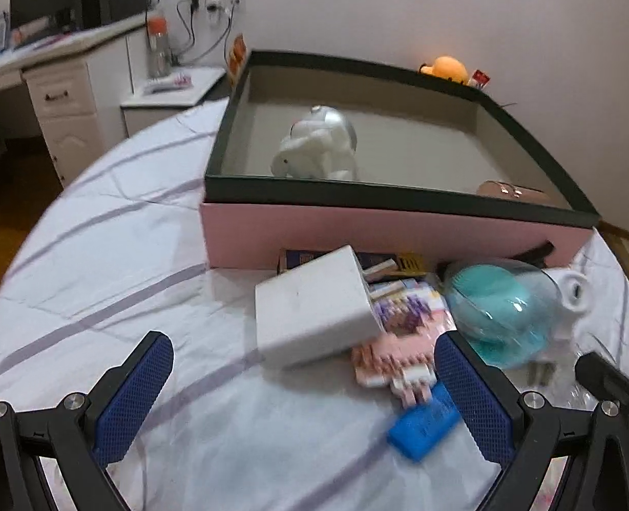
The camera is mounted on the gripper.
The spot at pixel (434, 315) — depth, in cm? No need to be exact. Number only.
14

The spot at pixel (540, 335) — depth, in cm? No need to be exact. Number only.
13

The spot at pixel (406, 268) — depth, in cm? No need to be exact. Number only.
17

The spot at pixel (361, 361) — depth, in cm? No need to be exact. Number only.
13

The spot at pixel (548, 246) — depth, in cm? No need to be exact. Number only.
18

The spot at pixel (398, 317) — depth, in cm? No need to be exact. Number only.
14

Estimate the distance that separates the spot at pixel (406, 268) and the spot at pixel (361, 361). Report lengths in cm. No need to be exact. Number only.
6

